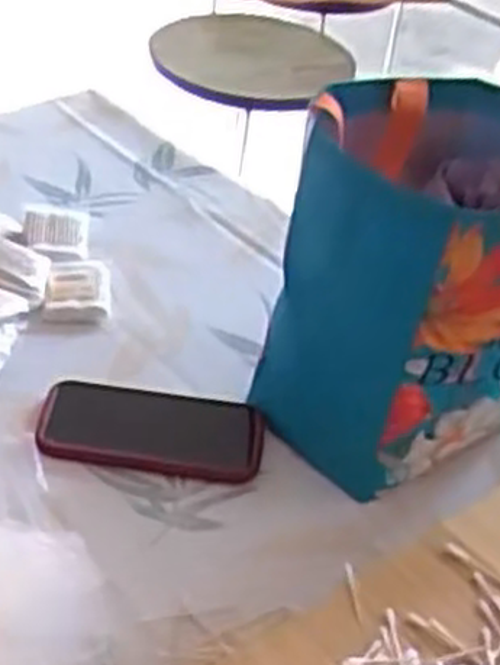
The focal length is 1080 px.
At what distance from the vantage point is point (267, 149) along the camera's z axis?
5.224 feet

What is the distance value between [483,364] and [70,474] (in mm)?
314

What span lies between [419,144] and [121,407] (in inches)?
12.43

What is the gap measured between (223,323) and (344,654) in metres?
0.420

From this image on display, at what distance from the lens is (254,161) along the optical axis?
5.279 ft

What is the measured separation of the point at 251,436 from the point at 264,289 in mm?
223

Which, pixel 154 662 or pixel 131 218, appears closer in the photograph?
pixel 154 662

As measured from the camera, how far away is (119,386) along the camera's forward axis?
2.935 ft

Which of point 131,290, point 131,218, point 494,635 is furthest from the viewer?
point 131,218

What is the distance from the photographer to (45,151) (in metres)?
1.205

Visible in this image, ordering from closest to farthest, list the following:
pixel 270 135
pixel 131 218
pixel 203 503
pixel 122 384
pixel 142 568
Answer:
1. pixel 142 568
2. pixel 203 503
3. pixel 122 384
4. pixel 131 218
5. pixel 270 135

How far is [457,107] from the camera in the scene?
2.864ft

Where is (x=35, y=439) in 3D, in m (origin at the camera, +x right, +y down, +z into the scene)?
(-0.168, 0.084, 0.834)

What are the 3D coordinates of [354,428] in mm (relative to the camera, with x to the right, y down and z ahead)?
(78, 72, 819)

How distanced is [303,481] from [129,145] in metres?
0.558

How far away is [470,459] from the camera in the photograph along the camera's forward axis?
918 mm

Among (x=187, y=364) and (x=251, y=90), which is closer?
(x=187, y=364)

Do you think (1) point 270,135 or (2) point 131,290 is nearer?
(2) point 131,290

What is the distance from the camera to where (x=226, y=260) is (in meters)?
1.088

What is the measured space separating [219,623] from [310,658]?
0.334 ft

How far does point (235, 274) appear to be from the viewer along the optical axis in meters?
1.065

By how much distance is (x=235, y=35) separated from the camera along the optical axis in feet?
5.313

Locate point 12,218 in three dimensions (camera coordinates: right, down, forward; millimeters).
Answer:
(-239, -115, 1089)
